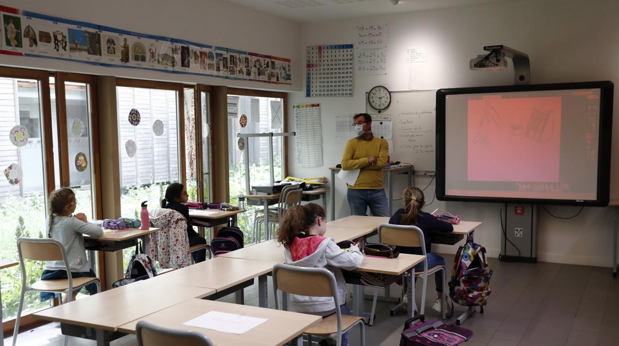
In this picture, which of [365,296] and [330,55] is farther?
[330,55]

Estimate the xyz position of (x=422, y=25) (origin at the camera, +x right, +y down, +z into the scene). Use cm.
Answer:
(135, -177, 652)

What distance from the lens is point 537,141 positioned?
584 cm

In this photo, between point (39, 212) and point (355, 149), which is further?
point (355, 149)

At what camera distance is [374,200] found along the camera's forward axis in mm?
6055

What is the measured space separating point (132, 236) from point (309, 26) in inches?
166

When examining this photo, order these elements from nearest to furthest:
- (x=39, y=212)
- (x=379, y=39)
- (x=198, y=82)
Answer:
1. (x=39, y=212)
2. (x=198, y=82)
3. (x=379, y=39)

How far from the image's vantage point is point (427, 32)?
6.50 meters

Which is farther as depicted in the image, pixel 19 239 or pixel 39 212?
pixel 39 212

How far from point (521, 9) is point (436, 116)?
1.47m

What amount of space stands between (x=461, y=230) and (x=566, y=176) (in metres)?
2.17

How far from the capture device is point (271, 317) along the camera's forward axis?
232 centimetres

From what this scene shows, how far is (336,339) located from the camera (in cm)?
294

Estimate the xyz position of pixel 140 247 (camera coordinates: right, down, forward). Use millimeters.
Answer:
(-1424, 630, 4598)

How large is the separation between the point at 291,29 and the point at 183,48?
7.15ft

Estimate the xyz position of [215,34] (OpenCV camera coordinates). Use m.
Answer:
(-0.99, -1.46, 5.77)

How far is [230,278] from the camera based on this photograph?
2.99 meters

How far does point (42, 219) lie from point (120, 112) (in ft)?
3.80

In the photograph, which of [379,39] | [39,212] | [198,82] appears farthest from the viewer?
[379,39]

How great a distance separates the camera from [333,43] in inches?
280

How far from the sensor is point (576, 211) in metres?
5.96

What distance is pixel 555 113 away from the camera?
5.74m

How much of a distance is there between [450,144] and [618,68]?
73.3 inches
